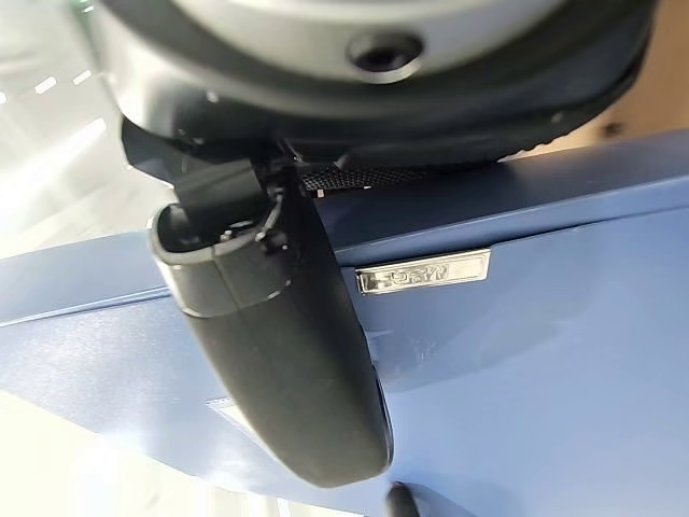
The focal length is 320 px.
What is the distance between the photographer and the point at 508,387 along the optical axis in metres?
0.111

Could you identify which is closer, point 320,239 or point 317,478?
point 320,239

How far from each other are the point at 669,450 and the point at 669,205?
0.409 ft

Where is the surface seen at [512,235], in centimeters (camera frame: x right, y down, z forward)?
(4.1, -0.8, 7.8)

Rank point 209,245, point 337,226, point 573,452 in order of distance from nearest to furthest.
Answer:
point 209,245 < point 337,226 < point 573,452

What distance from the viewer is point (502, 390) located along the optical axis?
11.2cm

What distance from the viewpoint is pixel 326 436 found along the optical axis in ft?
0.262

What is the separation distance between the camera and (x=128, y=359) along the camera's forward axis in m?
0.107

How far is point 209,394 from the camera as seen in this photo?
0.395ft

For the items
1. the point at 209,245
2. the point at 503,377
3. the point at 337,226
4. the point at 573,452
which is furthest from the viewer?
the point at 573,452

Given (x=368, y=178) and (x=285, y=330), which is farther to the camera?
(x=368, y=178)

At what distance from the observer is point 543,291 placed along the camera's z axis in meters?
0.087

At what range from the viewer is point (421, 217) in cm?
8.0

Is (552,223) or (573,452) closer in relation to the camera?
(552,223)

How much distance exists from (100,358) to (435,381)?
4.36 inches

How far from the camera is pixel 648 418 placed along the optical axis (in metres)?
0.121

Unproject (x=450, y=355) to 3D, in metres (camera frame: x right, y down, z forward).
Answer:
(0.034, 0.027, 0.103)

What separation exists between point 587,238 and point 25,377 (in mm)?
172

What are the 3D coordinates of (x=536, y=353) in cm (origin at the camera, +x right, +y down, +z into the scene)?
(6.0, 2.6, 10.1)

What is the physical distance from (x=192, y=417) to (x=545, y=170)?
0.146 metres

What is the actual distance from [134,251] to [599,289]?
0.136 metres

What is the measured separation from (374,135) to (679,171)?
0.232 feet

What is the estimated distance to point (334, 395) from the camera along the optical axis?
74mm
